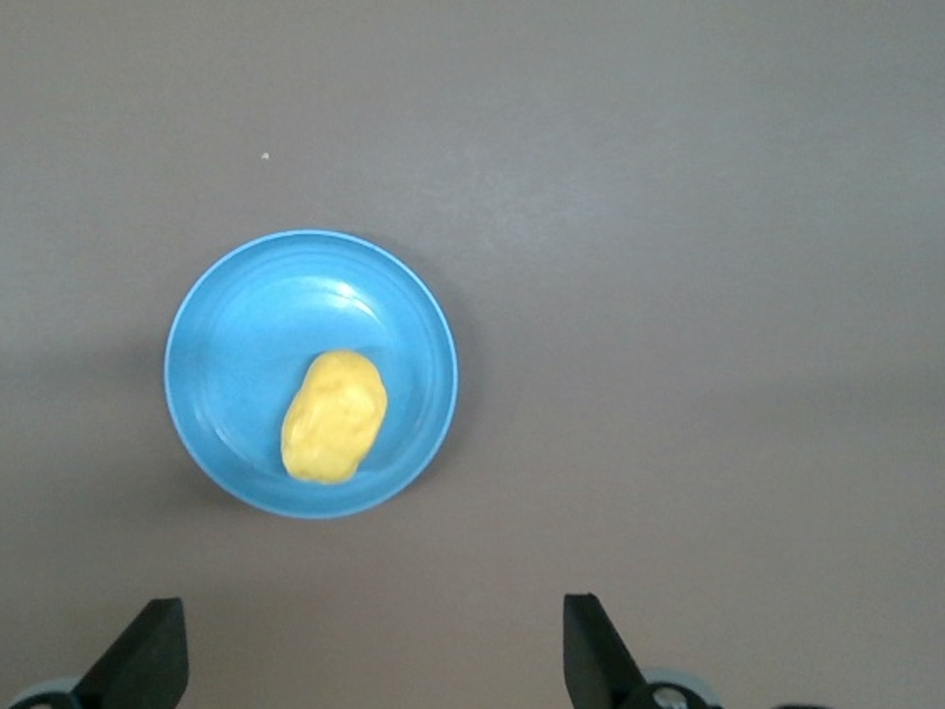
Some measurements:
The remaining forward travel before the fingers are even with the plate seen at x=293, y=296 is 0.29m.
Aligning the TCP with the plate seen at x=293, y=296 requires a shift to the left.
